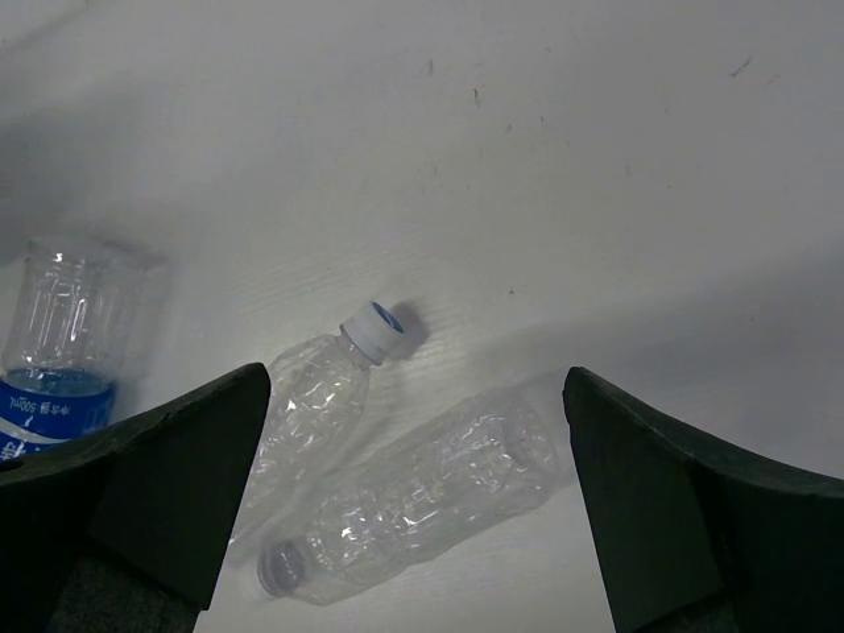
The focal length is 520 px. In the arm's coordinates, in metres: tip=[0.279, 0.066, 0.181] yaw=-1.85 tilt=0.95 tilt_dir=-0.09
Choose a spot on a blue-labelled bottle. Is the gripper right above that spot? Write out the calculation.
Blue-labelled bottle: pixel (81, 289)
Where the gripper would land: (497, 359)
Error right in the picture ≈ -0.275 m
Error up in the picture ≈ 0.046 m
Picture right, in the arm's axes = (cos(yaw), sin(yaw)) = (cos(-1.85), sin(-1.85)) = (-0.276, -0.961)
Picture up, in the arm's axes = (-sin(yaw), cos(yaw)) = (0.961, -0.276)
Move = error right · picture right + error up · picture up = -0.275 · (-0.276, -0.961) + 0.046 · (0.961, -0.276) = (0.120, 0.252) m
New position = tip + move = (0.279, 0.066) + (0.120, 0.252) = (0.399, 0.318) m
Distance to move = √(0.120² + 0.252²) = 0.279 m
Lined up (within 0.02 m)? 0.279 ≥ 0.02, so no
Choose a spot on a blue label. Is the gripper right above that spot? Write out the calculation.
Blue label: pixel (36, 421)
Where the gripper would land: (497, 359)
Error right in the picture ≈ -0.264 m
Error up in the picture ≈ -0.036 m
Picture right, in the arm's axes = (cos(yaw), sin(yaw)) = (cos(-1.85), sin(-1.85)) = (-0.276, -0.961)
Picture up, in the arm's axes = (-sin(yaw), cos(yaw)) = (0.961, -0.276)
Move = error right · picture right + error up · picture up = -0.264 · (-0.276, -0.961) + (-0.036) · (0.961, -0.276) = (0.038, 0.264) m
New position = tip + move = (0.279, 0.066) + (0.038, 0.264) = (0.317, 0.330) m
Distance to move = √(0.038² + 0.264²) = 0.267 m
Lined up (within 0.02 m)? 0.267 ≥ 0.02, so no
